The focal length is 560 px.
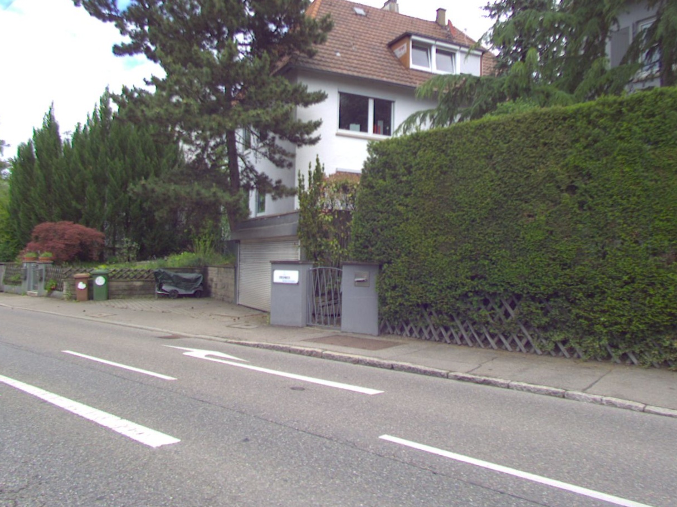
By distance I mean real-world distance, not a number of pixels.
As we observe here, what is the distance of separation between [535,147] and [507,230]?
1.27 meters

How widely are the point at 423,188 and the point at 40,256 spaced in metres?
19.0

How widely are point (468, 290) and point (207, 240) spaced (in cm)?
1876

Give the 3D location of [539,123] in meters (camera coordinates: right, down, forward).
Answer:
(2.99, -1.89, 8.28)

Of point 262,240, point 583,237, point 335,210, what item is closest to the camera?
point 583,237

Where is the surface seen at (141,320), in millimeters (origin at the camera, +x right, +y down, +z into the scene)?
(-4901, 1624, 13763)

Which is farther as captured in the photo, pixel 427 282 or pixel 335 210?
pixel 335 210

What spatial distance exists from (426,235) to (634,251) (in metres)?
3.16

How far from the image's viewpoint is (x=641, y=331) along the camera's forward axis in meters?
7.36

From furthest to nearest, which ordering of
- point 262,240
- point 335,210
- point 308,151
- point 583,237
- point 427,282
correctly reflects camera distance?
point 308,151 > point 262,240 > point 335,210 > point 427,282 > point 583,237

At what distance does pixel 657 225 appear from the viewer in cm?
713

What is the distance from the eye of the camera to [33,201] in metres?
23.2

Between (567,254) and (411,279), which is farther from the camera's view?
(411,279)

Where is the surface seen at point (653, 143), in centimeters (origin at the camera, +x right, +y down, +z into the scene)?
(404, -137, 718)

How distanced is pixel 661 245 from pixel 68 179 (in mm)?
23182

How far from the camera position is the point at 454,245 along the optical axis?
29.8 feet

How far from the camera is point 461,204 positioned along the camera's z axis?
8.93m

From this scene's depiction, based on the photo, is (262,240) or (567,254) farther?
(262,240)

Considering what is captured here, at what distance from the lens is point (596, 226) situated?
7631 mm

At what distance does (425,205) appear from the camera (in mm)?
9376

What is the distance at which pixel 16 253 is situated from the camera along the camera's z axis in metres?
24.4

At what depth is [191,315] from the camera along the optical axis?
48.6 feet

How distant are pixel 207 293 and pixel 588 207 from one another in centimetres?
1515
